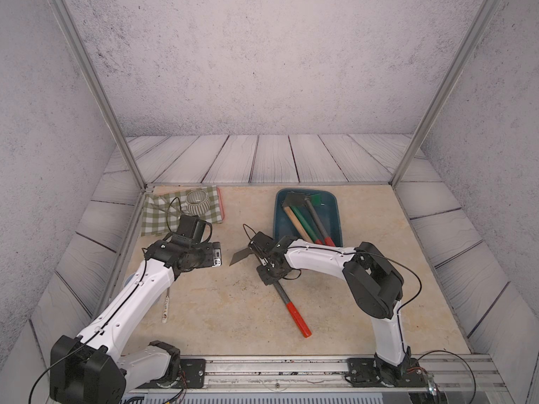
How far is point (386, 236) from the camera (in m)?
1.054
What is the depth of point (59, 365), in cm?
39.5
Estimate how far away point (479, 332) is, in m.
0.810
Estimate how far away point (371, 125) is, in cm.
105.2
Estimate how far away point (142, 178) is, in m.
1.236
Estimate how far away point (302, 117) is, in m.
1.020
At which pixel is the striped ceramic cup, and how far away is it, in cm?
(198, 203), 106.2 cm
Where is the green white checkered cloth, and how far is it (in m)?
(162, 210), 1.126 m
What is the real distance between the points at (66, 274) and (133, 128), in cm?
58.1
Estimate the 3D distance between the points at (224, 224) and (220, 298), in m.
0.305
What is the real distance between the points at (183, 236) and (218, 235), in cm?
44.5
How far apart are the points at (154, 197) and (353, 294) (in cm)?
92.2
